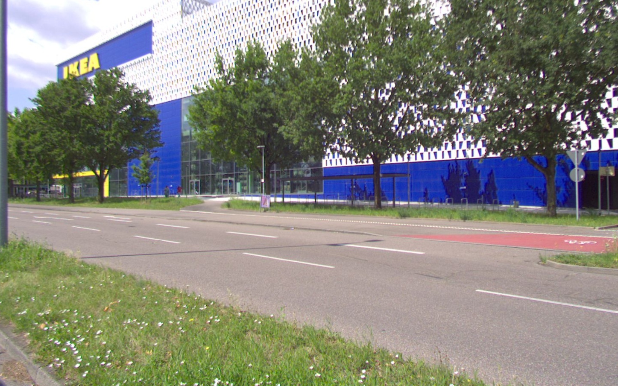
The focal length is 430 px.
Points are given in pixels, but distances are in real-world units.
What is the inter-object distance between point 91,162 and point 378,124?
38.5m

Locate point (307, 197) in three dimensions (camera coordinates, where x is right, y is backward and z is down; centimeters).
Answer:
(-7, -5111, 46)

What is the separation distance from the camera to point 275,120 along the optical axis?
110ft

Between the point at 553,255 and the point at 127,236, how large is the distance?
45.0ft

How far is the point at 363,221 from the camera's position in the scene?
72.8 feet

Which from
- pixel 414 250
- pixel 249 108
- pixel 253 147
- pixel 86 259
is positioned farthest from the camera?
pixel 253 147

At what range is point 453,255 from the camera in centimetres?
1069

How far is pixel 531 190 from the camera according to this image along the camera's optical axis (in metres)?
34.8

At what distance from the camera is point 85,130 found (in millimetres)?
44751

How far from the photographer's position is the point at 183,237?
15222 millimetres

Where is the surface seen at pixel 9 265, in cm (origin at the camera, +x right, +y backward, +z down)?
(-488, -734, 115)

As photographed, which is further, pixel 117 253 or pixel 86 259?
pixel 117 253

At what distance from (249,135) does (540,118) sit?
2180 cm

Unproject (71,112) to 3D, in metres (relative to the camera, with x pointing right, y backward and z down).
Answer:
(-24.07, -44.77, -7.97)

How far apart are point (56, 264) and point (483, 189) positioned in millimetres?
35809

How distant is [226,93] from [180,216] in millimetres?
13743

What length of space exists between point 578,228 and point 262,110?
2354 cm

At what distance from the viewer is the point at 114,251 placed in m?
11.0

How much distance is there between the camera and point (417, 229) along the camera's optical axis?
59.4 feet

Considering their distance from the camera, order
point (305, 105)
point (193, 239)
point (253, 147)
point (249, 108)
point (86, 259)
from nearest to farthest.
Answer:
point (86, 259) < point (193, 239) < point (305, 105) < point (249, 108) < point (253, 147)

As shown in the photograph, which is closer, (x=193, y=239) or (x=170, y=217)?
(x=193, y=239)

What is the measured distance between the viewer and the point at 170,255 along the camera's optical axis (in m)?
10.3

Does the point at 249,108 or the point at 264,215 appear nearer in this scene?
the point at 264,215
